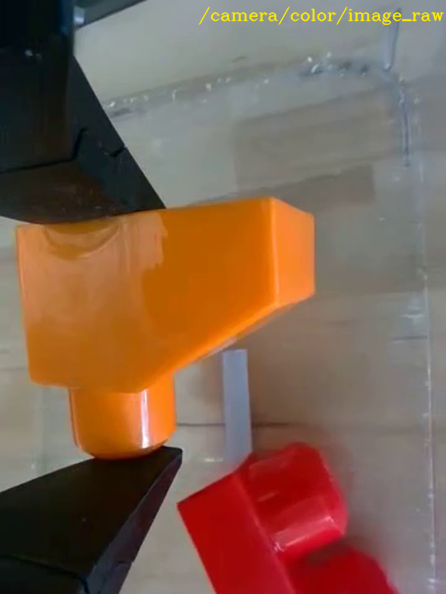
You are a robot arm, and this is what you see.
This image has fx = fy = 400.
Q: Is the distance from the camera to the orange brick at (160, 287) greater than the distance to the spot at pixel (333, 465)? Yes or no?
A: no
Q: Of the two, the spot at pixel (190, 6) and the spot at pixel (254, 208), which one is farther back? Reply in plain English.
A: That would be the spot at pixel (190, 6).
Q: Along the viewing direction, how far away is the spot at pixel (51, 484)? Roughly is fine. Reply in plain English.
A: Around 8 centimetres.
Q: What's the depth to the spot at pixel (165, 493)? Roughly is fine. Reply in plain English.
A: Its depth is about 9 centimetres.
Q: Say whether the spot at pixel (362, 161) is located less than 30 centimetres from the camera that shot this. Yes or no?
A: yes
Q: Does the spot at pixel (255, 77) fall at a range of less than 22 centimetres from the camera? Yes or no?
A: yes
